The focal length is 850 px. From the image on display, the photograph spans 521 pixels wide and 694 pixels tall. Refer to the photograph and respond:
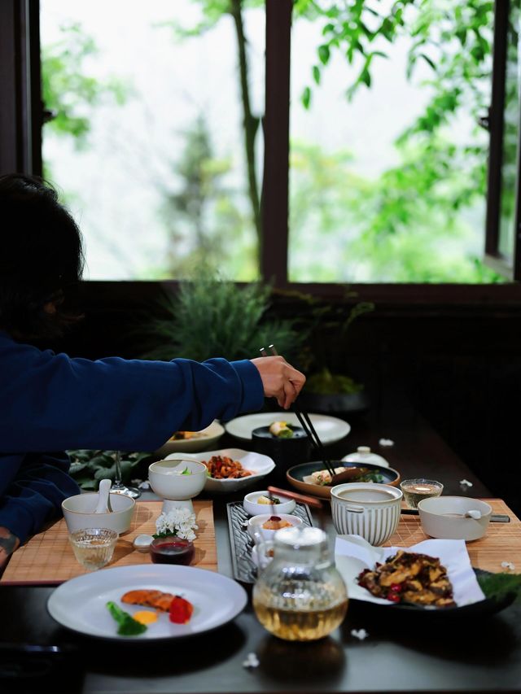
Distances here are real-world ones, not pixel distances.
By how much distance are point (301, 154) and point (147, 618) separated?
5.55 m

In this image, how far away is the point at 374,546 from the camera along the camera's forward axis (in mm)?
1388

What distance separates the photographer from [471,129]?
529 cm

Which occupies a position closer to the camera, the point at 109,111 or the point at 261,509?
the point at 261,509

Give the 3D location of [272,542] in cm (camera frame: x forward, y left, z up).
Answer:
(112, -2, -26)

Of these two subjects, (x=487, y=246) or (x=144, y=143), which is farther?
(x=144, y=143)

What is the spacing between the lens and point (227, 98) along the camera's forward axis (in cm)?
580

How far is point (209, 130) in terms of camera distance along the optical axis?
609cm

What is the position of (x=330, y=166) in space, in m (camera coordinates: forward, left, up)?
(6.32, -0.52, 1.34)

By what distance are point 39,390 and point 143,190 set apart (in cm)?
504

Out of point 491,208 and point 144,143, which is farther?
point 144,143

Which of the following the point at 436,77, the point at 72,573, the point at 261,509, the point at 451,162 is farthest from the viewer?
the point at 451,162

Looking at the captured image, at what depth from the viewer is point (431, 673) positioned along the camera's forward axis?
1007mm

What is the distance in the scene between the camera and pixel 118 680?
0.98 meters

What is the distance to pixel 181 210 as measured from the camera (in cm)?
632

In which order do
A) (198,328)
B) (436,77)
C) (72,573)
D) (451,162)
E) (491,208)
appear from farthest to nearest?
1. (451,162)
2. (436,77)
3. (491,208)
4. (198,328)
5. (72,573)

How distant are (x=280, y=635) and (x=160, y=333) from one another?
6.18 ft

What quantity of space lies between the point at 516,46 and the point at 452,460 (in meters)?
1.71

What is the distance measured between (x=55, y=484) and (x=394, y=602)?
2.50 ft

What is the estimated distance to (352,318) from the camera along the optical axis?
113 inches

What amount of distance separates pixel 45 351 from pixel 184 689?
63 centimetres

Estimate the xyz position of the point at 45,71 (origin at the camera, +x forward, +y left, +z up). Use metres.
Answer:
(5.62, 1.41, 1.82)

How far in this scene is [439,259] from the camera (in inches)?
257
